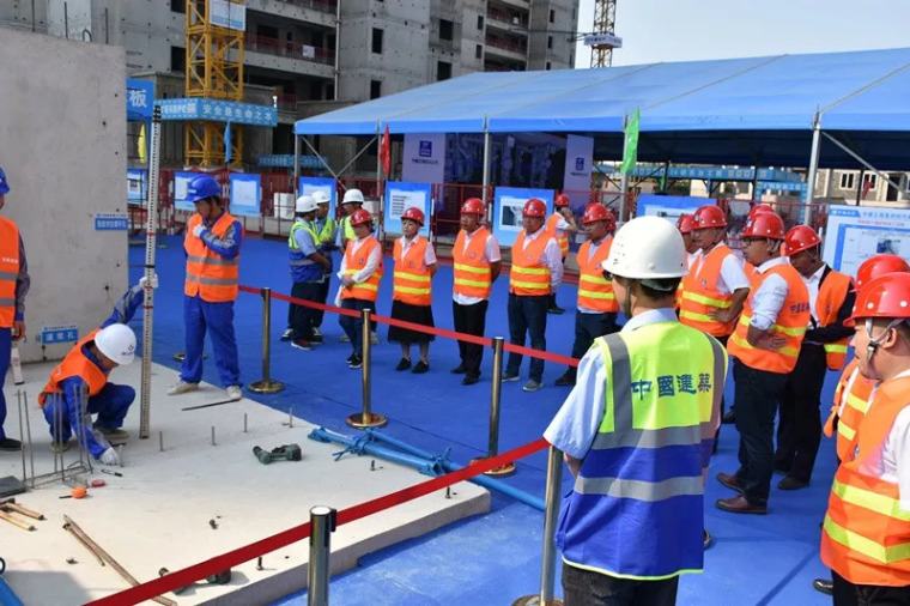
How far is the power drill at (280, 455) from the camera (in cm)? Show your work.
Edge pixels: (253, 455), (301, 451)
Physical size ≈ 34.4 cm
Apparent size = √((301 − 253)² + (455 − 451)²) = 48 px
Focal length ≈ 740 px
Distance = focal length × physical size / apparent size = 740 × 34.4 / 48 = 530.3 cm
